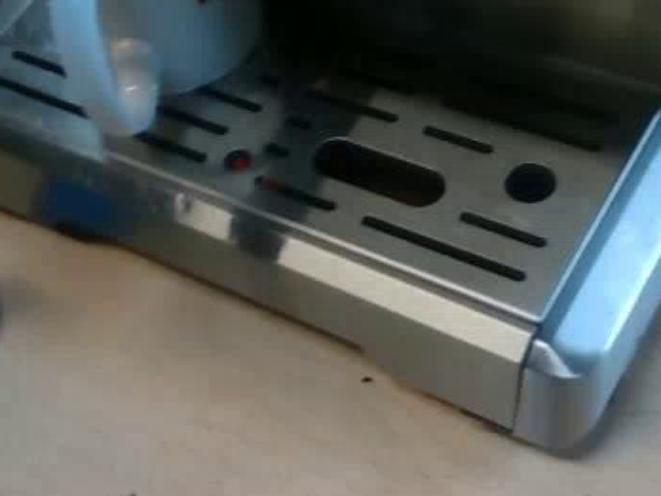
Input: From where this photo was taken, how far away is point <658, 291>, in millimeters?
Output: 418
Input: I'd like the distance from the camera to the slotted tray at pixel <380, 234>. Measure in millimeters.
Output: 422
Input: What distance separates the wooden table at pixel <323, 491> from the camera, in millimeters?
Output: 428
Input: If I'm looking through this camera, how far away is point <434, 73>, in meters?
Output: 0.462
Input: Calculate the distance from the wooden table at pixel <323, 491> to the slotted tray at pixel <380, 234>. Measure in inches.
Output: 3.9
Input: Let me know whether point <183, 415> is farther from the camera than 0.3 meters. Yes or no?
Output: yes
